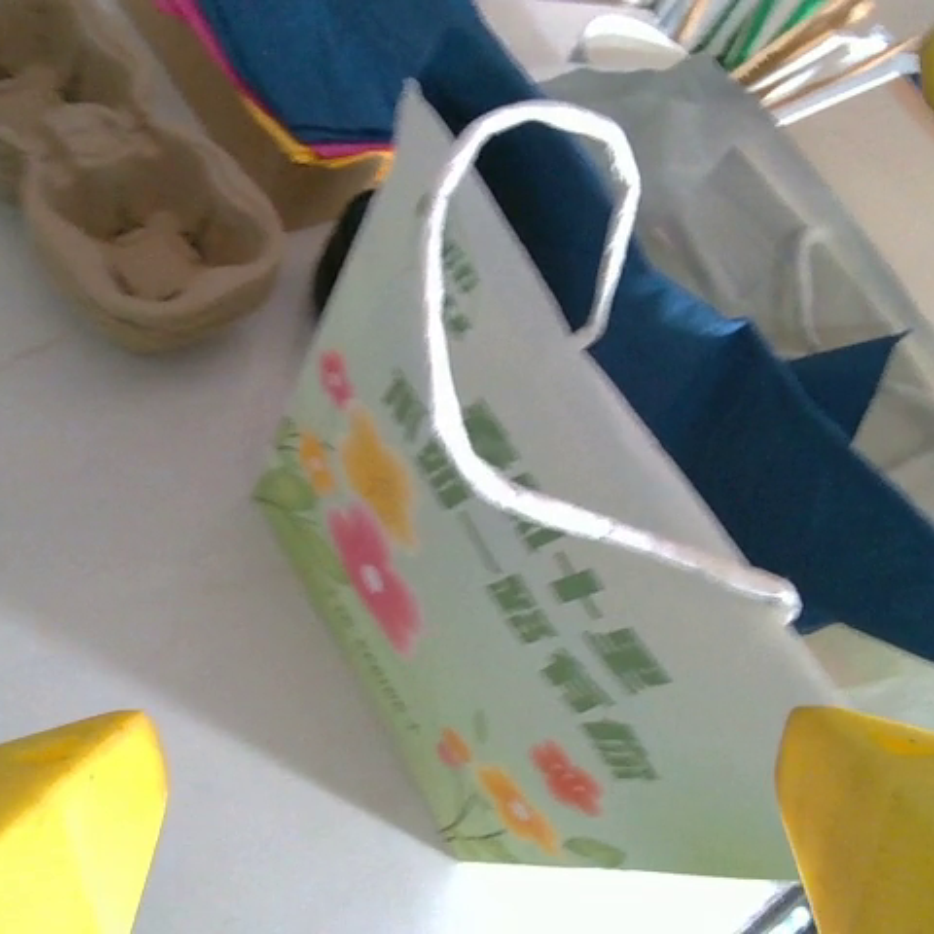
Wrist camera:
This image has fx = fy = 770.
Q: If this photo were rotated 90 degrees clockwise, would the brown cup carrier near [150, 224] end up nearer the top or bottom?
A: Top.
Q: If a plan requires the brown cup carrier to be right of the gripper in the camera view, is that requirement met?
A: No.
